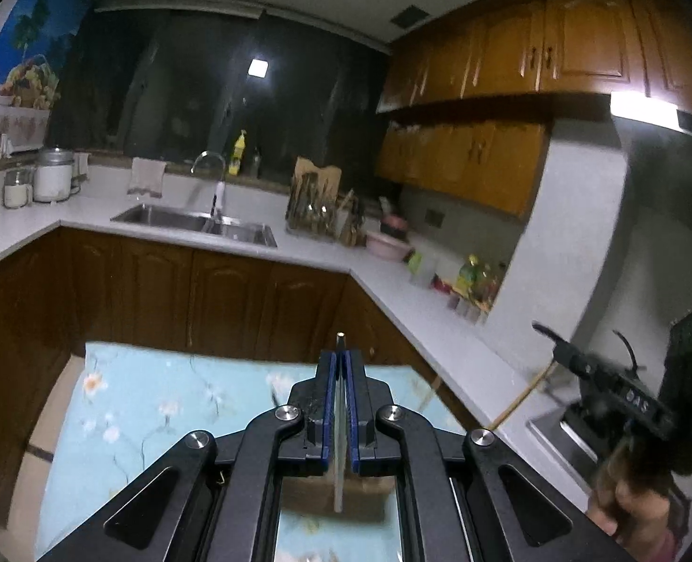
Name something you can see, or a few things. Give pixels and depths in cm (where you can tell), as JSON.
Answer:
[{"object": "thin metal utensil", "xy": [338, 446]}, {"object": "chopstick", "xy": [520, 398]}, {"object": "utensil rack", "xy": [318, 205], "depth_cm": 157.9}, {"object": "steel sink", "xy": [195, 221], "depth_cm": 136.0}, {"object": "light blue flowered cloth", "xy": [162, 398], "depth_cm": 41.0}]

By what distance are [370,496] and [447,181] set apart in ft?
4.13

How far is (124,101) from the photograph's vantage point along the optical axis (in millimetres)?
1193

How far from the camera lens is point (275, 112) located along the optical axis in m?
1.59

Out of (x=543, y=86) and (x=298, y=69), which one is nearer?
(x=543, y=86)

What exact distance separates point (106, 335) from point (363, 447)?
1.58 metres

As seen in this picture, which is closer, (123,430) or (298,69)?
(123,430)

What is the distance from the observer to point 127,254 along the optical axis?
3.258ft

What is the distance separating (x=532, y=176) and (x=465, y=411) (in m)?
0.78

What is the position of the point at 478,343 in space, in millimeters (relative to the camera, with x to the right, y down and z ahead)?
(477, 223, 957)

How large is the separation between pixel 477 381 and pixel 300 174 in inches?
52.40

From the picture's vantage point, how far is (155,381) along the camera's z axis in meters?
0.44

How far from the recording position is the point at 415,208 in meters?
1.90

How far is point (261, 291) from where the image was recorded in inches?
50.51

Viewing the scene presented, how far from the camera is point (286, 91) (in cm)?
156.6

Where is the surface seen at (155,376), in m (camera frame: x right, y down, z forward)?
(-0.363, 0.182, 0.448)

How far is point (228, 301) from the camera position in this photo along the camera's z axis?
1.24m

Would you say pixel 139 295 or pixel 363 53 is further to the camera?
pixel 363 53
